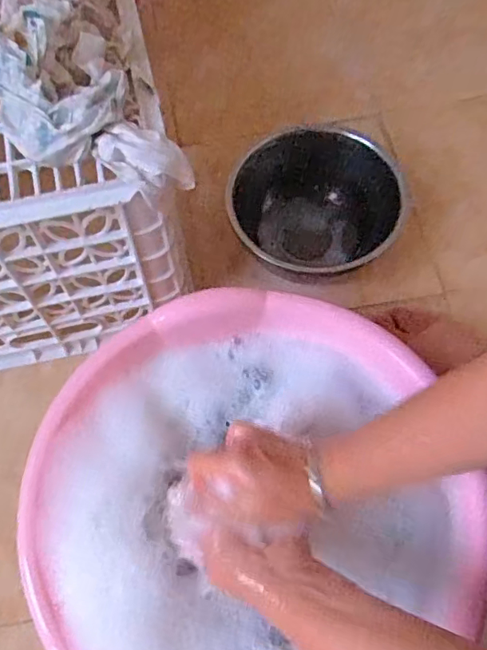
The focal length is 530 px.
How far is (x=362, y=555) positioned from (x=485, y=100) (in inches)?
27.88

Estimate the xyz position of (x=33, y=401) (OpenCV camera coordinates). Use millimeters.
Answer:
(-256, 96, 616)

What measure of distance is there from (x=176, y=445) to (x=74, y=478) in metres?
0.097

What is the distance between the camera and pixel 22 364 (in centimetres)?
65.7

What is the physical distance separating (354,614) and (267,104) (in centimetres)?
72.1

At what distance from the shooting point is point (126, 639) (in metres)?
0.380

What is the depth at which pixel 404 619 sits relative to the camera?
1.029 ft

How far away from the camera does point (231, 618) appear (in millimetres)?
411

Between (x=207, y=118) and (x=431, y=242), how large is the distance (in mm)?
366

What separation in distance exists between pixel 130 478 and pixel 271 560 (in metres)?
0.148

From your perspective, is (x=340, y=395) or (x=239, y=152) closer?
(x=340, y=395)

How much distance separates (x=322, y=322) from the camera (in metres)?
0.510

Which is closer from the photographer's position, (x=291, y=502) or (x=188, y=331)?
(x=291, y=502)

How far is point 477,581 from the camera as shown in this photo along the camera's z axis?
1.373 feet

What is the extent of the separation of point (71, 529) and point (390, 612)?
0.828 feet

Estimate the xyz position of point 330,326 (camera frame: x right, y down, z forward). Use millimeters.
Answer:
(79, 6, 509)

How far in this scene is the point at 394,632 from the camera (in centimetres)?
30.4

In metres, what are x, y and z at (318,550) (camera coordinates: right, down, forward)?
(0.064, 0.201, 0.451)

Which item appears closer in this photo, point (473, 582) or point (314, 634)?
point (314, 634)

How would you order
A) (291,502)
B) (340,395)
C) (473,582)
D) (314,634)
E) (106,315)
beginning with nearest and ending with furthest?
1. (314,634)
2. (291,502)
3. (473,582)
4. (340,395)
5. (106,315)

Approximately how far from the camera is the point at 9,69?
0.423 metres

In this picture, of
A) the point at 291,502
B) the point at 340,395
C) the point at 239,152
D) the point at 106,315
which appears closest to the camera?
the point at 291,502

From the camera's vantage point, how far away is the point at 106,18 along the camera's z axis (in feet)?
1.637
